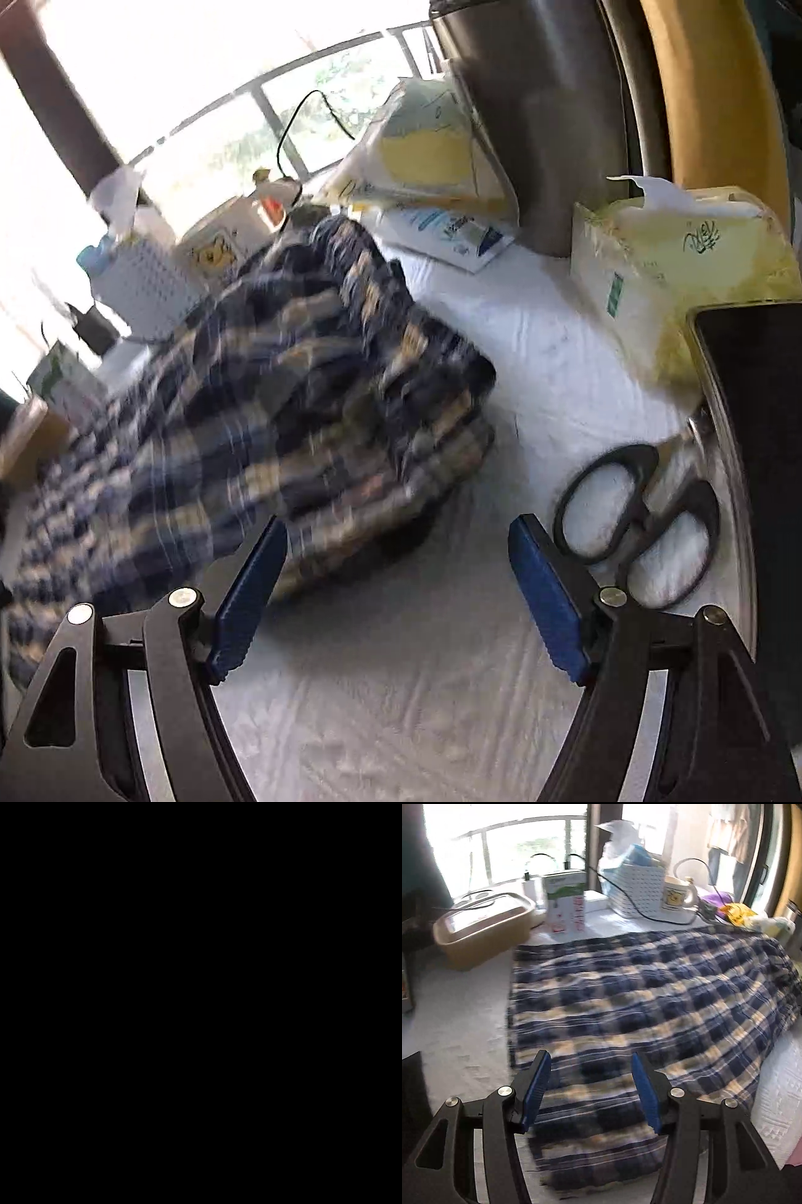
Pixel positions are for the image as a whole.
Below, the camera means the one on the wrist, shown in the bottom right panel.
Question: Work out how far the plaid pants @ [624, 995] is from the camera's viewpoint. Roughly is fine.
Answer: about 20 cm

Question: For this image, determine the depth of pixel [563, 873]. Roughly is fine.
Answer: about 23 cm

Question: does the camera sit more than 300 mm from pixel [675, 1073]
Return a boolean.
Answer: false

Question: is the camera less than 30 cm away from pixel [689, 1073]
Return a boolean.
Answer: true

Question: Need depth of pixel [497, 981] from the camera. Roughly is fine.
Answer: about 23 cm

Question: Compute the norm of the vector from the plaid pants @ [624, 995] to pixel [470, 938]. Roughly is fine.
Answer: about 22 cm

